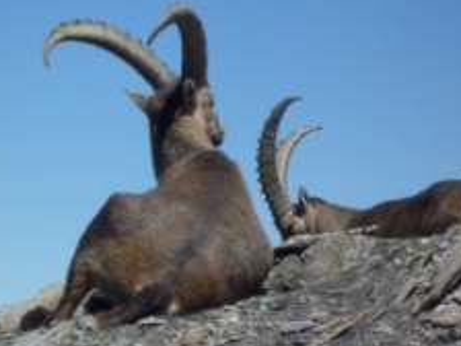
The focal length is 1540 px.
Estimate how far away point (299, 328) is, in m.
13.008
